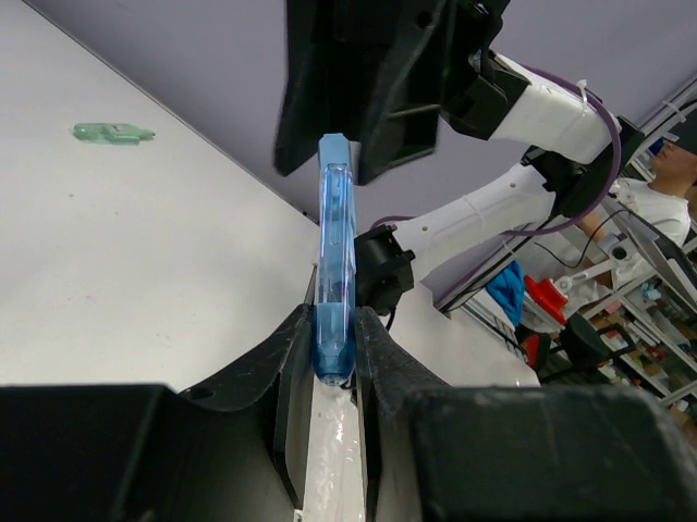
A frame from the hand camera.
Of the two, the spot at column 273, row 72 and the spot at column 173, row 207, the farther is the spot at column 273, row 72.
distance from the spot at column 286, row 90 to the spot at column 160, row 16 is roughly 64 cm
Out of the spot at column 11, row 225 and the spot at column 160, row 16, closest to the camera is the spot at column 11, row 225.
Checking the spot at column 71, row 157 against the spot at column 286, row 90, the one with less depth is the spot at column 286, row 90.
